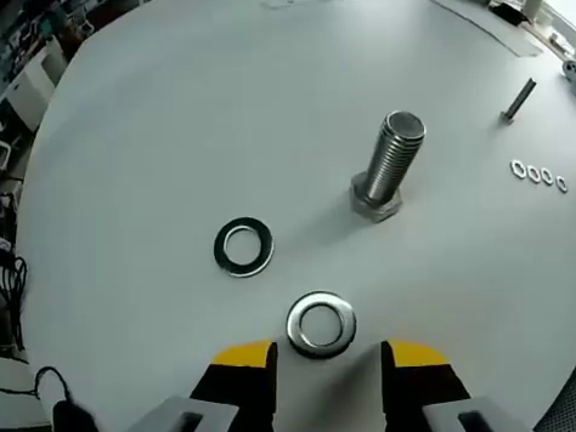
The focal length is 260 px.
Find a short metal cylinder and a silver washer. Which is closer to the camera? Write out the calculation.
Short metal cylinder: at (402, 131), depth ~ 9.7 cm
Silver washer: at (316, 299), depth ~ 13.5 cm
Depths: 9.7 < 13.5
Closer to the camera: short metal cylinder
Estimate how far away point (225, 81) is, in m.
0.203
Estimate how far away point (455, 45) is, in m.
0.267
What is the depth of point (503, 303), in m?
0.137
